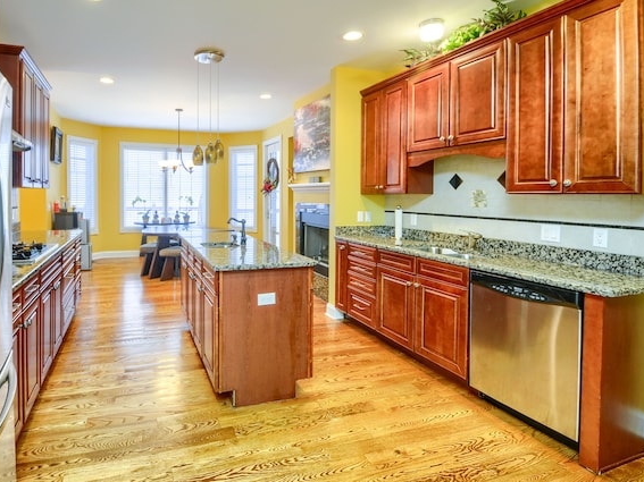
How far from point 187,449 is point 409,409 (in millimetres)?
1318

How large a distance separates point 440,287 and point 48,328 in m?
2.67

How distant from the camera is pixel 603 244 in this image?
8.88 ft

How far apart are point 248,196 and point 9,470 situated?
826cm

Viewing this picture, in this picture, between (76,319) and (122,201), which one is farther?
(122,201)

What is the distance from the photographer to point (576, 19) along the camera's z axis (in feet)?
8.30

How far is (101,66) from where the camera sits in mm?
4872

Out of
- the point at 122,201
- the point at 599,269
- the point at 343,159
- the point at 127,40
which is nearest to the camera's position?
the point at 599,269

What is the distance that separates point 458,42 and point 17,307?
332 centimetres

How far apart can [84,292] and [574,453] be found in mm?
5799

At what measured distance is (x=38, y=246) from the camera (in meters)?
3.41

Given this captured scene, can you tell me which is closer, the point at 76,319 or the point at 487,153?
the point at 487,153

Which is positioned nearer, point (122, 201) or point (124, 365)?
point (124, 365)

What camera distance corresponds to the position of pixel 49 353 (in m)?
3.16

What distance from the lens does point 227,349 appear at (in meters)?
2.84

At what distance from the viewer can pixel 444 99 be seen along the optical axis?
355cm

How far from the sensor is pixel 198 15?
11.5 feet

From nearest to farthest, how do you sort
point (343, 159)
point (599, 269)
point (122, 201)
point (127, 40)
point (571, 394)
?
point (571, 394) < point (599, 269) < point (127, 40) < point (343, 159) < point (122, 201)

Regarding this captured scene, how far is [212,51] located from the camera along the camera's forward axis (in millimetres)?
4280

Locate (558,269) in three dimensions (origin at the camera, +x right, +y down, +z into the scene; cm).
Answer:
(137, 17, 269)

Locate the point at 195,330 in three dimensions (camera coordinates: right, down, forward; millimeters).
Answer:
(-1018, 724, 3735)

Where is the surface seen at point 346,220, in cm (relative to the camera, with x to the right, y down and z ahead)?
(26, -21, 485)

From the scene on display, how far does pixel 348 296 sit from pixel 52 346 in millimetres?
2562
